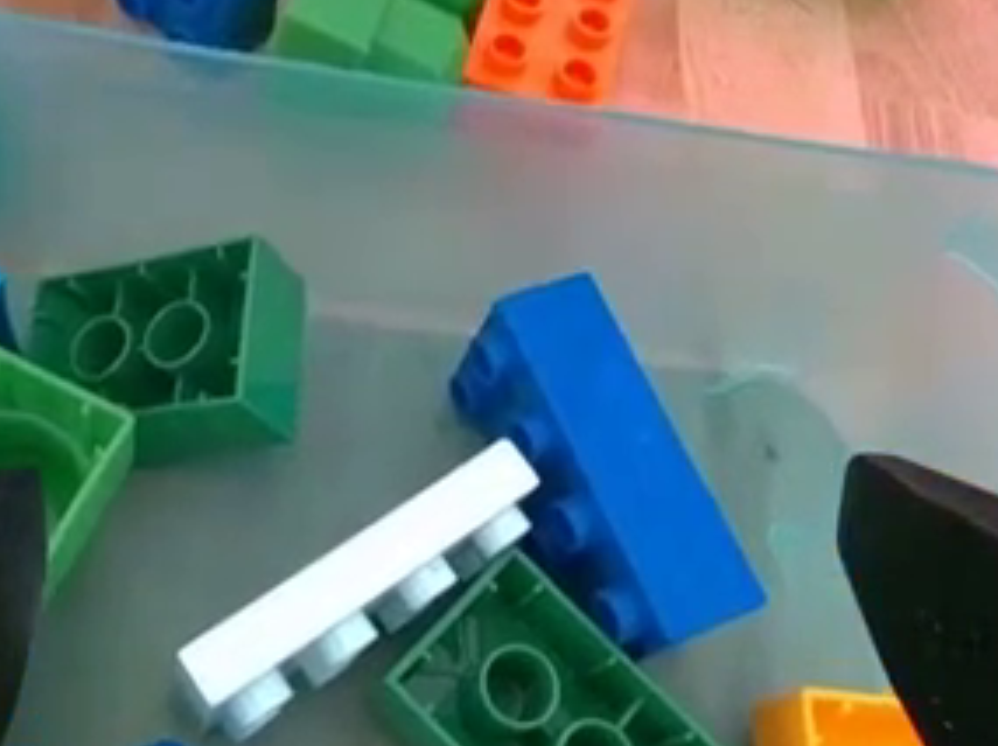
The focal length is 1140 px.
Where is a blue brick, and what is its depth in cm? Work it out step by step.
Position in the image: (639, 551)
Edge pixels: (501, 304), (686, 638)
Apparent size = √((686 − 501)² + (638 − 304)²) = 382 px
Physical size ≈ 6.2 cm
Depth = focal length × physical size ÷ apparent size = 1140 × 6.2 ÷ 382 = 18.5 cm
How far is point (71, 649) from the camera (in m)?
0.194
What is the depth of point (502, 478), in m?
0.186
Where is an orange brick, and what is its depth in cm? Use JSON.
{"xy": [558, 1], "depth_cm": 25.6}
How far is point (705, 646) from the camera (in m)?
0.210
